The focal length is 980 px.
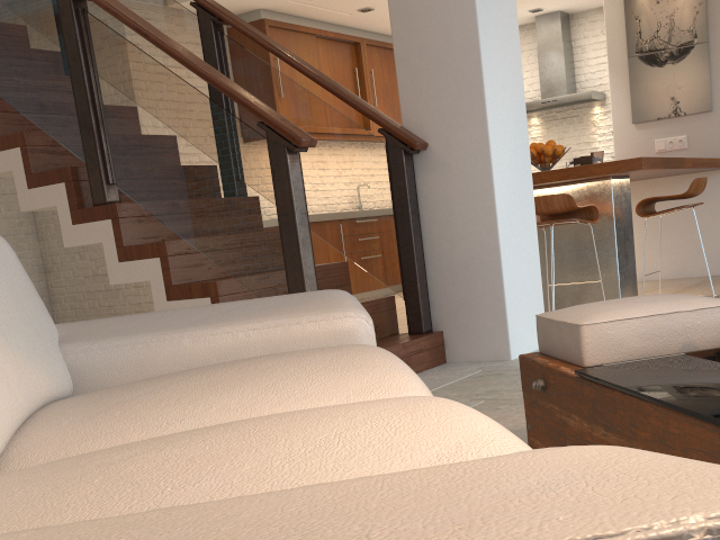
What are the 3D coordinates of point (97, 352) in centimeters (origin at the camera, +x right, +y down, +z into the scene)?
(-58, 18, 220)

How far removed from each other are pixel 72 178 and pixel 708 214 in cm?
543

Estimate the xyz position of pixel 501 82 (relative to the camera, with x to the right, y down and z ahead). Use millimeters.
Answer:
(657, -852, 4703)

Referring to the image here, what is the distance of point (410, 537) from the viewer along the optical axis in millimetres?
402

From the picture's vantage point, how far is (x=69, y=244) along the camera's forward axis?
15.3 ft

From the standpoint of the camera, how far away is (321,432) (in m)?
1.07

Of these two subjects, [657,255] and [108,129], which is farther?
[657,255]

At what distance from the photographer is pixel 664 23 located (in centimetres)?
818

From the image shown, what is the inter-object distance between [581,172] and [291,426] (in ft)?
17.1

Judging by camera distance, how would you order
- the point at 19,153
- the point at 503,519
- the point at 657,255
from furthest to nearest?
1. the point at 657,255
2. the point at 19,153
3. the point at 503,519

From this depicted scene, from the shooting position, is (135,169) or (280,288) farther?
(135,169)

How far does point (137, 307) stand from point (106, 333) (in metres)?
6.89

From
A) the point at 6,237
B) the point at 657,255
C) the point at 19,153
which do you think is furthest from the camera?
the point at 6,237

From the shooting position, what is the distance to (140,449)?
118cm

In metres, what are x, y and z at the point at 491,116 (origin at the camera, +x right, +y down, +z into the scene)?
(0.60, -0.68, 4.59)

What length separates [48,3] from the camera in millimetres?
4616

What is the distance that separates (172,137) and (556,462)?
3.90 m

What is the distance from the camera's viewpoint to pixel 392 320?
4.87m

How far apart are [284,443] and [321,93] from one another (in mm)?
9480

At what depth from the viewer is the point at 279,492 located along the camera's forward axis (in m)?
0.63

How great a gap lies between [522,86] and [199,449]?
408 centimetres

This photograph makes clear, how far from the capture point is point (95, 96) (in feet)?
14.8
